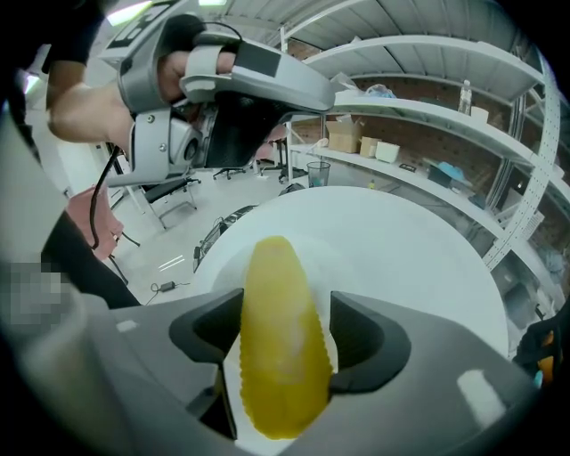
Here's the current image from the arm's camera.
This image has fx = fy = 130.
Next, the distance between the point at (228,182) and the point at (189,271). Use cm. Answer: 183.8
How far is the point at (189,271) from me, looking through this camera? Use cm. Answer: 93.7
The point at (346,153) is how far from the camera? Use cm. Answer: 93.0
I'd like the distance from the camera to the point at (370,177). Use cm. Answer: 129.5
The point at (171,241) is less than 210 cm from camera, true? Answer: yes
